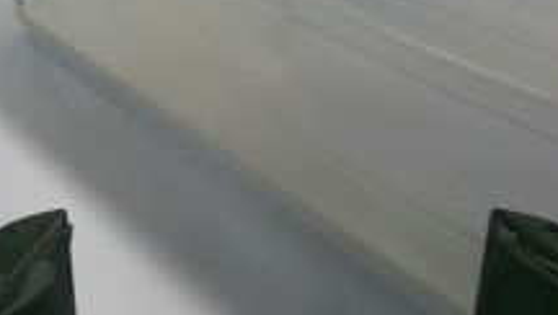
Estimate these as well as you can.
Of the two, the translucent plastic container at (507, 71) and the point at (127, 81), which one is farther back?
a. the point at (127, 81)
b. the translucent plastic container at (507, 71)
Answer:
a.
Is the point at (388, 293) in front of the point at (189, 27), as seen from the camera?
a. No
b. Yes
Answer:
b.
What distance is the point at (76, 205) from the camera at?
a. 44 cm
b. 20 cm
Answer:
b.
The point at (401, 246) — depth?
a. 25 cm
b. 17 cm
Answer:
b.
